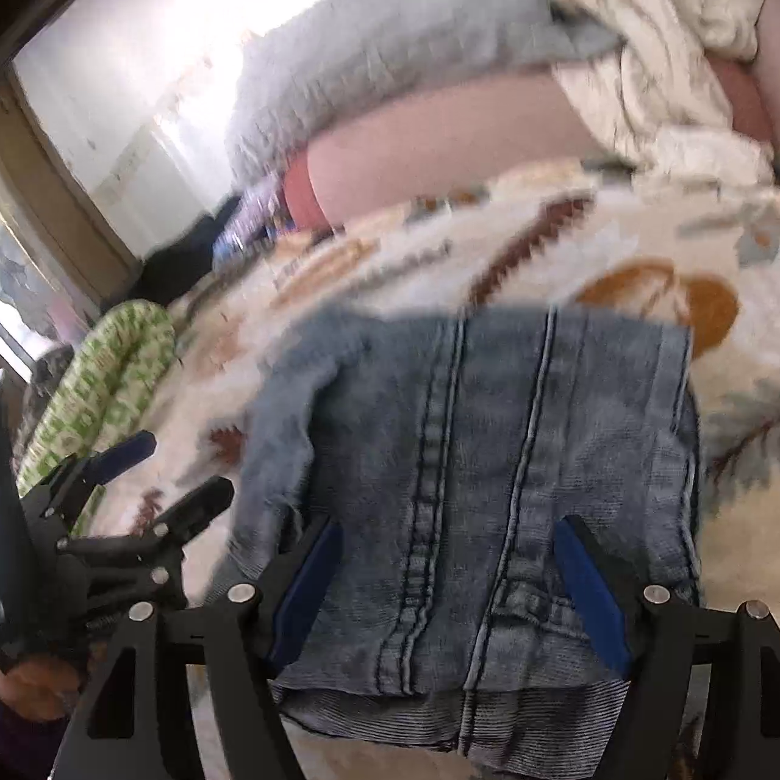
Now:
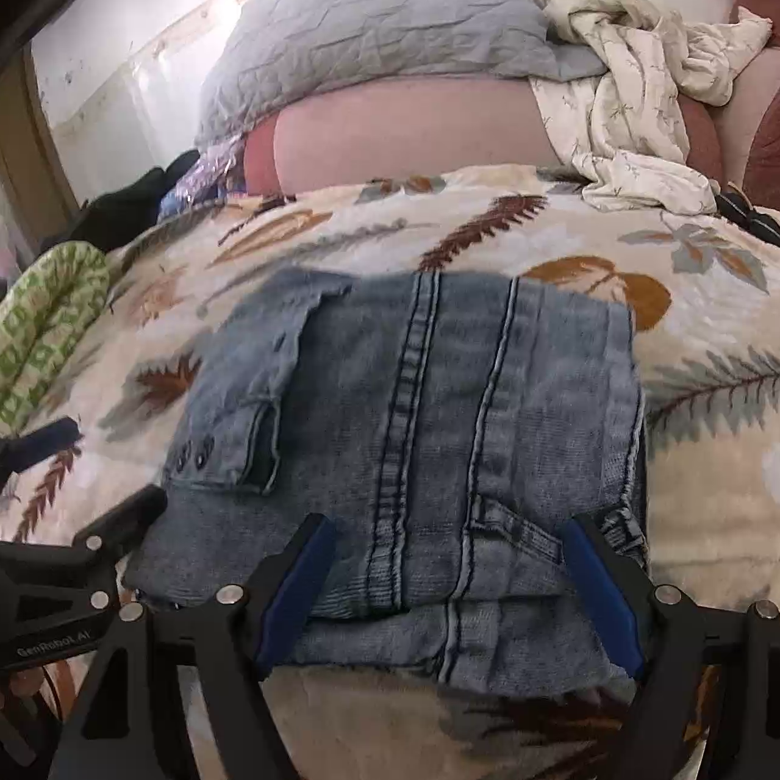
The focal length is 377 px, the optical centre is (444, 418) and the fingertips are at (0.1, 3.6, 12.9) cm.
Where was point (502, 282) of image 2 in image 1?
[538, 317]
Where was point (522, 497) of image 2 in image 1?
[554, 576]
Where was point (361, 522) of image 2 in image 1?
[386, 609]
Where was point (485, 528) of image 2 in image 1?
[505, 613]
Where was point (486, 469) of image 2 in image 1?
[518, 555]
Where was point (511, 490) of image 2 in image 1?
[544, 573]
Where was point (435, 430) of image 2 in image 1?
[463, 514]
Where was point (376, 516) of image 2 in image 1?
[402, 604]
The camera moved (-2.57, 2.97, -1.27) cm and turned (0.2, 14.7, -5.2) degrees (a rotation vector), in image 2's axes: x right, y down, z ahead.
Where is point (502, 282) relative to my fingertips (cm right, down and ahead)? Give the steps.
Same point in image 1: (538, 317)
Lens distortion: small
With the camera's turn undone = (538, 317) rotated by (-0.2, -14.7, 5.2) degrees = (448, 326)
Shift in x = 448 − 502 = -54 px
Pixels from centre = 448 − 444 = 4 px
Depth = (focal length × move right − pixels from centre × move ahead) ÷ shift = (377 × (-2.57) − 4 × (-1.27)) ÷ (-54) = (-968.89 − (-5.08)) ÷ (-54) = -963.81 ÷ (-54) = 17.8 cm
Right of the camera ≈ 2.9 cm
Down from the camera ≈ -6.9 cm
From the fingertips = (right, down, depth) − fingertips = (2.9, -6.9, 17.8) − (0.1, 3.6, 12.9) = (2.8, -10.5, 4.9) cm
Would the fingertips close on that exact spot? no
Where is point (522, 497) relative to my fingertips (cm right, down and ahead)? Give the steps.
Same point in image 1: (554, 576)
Lens distortion: too large to triangulate
Depth ≈ 12.2 cm
Right of the camera = (x − centre x) × depth ÷ focal length = (522 − 444) × 12.2 ÷ 377 = 2.5 cm
Down from the camera = (y − centre y) × depth ÷ focal length = (497 − 418) × 12.2 ÷ 377 = 2.6 cm
From the fingertips = (right, down, depth) − fingertips = (2.5, 2.6, 12.2) − (0.1, 3.6, 12.9) = (2.4, -1.0, -0.7) cm
Would the fingertips close on that exact spot? maybe
